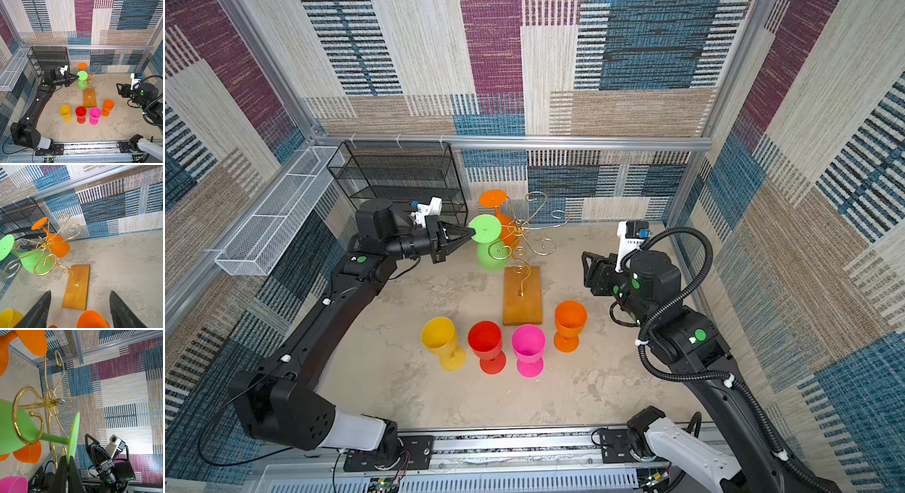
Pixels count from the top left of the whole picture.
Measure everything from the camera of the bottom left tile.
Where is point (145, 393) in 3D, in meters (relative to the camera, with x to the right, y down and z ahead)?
(0.442, -0.119, 0.723)

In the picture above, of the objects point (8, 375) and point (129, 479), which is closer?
point (129, 479)

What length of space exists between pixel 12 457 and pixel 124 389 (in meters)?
0.813

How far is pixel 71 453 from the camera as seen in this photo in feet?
0.303

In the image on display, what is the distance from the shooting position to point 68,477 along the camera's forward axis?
0.070 m

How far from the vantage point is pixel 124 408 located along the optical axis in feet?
2.452

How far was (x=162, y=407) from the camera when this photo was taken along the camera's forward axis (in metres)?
0.723

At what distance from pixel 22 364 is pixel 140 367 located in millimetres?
812

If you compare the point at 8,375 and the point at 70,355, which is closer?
the point at 8,375

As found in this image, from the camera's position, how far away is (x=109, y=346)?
27.35 inches

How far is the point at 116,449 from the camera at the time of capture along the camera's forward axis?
388 millimetres

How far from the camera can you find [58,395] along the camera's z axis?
79.4 cm

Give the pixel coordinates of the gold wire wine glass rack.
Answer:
[53, 402]

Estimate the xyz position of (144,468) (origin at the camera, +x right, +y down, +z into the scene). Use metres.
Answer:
(0.466, 0.404, 0.794)

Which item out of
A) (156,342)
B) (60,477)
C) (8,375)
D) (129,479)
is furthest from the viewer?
(156,342)

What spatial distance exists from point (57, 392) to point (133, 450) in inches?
29.40

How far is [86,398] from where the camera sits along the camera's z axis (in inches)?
30.37

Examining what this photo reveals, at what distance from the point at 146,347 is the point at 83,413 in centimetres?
61.3
